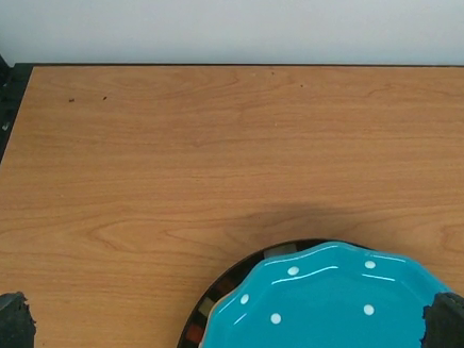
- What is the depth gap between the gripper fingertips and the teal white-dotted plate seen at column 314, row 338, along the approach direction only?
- 13.2 centimetres.
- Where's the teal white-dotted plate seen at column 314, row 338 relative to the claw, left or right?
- Right.
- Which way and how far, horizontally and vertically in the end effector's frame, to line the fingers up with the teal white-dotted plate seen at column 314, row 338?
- Right: 5.9 centimetres, down: 14.8 centimetres.
